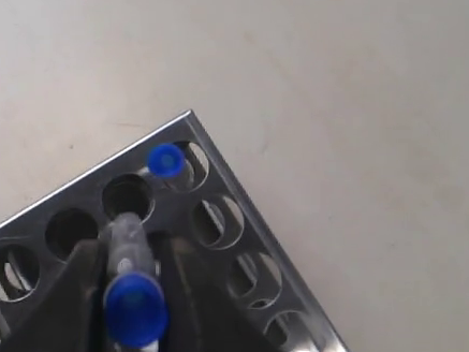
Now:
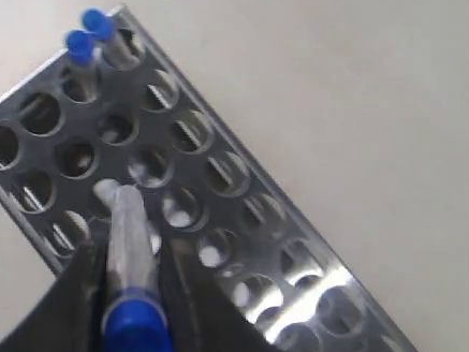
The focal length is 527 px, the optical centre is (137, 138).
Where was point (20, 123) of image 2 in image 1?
[45, 244]
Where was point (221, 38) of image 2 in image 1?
[286, 144]
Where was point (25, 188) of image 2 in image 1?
hidden
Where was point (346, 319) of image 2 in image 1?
out of view
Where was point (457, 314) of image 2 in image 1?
out of view
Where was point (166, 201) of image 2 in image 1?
out of view
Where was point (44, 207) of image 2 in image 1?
out of view
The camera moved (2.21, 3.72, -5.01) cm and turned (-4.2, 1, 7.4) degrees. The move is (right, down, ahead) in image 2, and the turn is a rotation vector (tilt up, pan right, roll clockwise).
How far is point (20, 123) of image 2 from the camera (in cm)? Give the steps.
In image 1: (45, 244)
Lens distortion: small
Without the rotation = (45, 244) rotated by (4.2, -1, -7.4) degrees = (49, 216)
Shift in y = 216 − 123 = 93 px
Pixels from centre = 216 − 138 = 78 px
Depth = (focal length × move down − pixels from centre × move ahead) ÷ shift = (527 × 3.72 − 78 × (-5.01)) ÷ 93 = (1960.44 − (-390.78)) ÷ 93 = 2351.22 ÷ 93 = 25.3 cm
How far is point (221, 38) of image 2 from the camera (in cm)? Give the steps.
In image 1: (286, 144)
Lens distortion: small
Without the rotation = (286, 144) rotated by (4.2, -1, -7.4) degrees = (274, 87)
Shift in x = 274 − 221 = 53 px
Pixels from centre = 274 − 137 = 137 px
Depth = (focal length × move right − pixels from centre × move ahead) ÷ shift = (527 × 2.21 − 137 × (-5.01)) ÷ 53 = (1164.67 − (-686.37)) ÷ 53 = 1851.04 ÷ 53 = 34.9 cm
